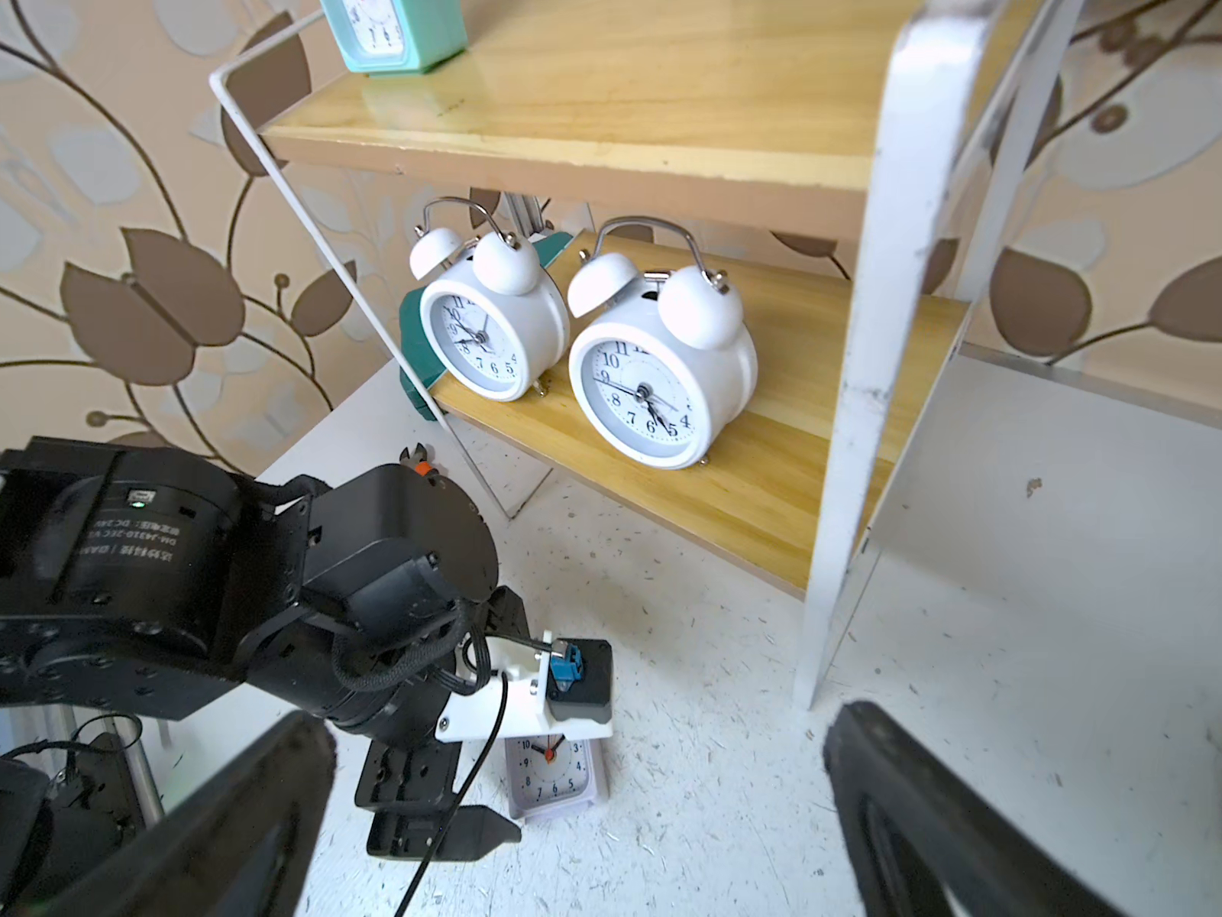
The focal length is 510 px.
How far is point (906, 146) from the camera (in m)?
0.085
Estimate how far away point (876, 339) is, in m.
0.113
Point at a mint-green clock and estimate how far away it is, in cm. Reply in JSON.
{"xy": [398, 36], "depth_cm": 21.6}
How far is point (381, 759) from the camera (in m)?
0.260
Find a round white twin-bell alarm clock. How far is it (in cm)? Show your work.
Pixel: (662, 361)
Edge pixels: (573, 344), (752, 340)
Span in the image = √((752 − 573)² + (344 − 340)²) = 179 px
True span ≈ 8.1 cm
Depth = focal length × true span ÷ span in the image = 510 × 8.1 ÷ 179 = 23.1 cm
